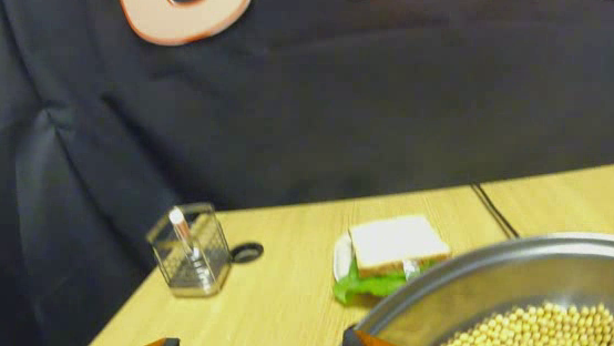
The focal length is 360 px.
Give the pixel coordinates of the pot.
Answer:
(423,313)

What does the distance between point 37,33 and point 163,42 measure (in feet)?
1.07

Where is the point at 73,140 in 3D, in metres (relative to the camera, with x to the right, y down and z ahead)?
(-0.484, -0.083, 0.616)

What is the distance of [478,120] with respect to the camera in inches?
22.82

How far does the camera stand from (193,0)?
1.701ft

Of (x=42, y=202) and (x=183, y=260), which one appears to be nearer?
(x=183, y=260)

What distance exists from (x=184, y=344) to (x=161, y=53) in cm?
54.2

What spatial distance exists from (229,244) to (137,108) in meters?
0.36

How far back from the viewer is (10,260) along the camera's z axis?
17.44 inches

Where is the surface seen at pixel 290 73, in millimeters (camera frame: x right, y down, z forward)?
(-23, -192, 578)

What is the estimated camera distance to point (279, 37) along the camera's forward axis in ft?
1.79

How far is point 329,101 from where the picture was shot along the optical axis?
59.7 cm

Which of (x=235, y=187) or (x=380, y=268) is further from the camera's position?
(x=235, y=187)

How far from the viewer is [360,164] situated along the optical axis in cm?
64.7

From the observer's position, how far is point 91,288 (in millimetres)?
577

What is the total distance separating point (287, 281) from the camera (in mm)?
434

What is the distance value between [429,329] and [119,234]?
0.68m

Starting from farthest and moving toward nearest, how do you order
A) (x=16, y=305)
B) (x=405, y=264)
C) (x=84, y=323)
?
1. (x=84, y=323)
2. (x=16, y=305)
3. (x=405, y=264)
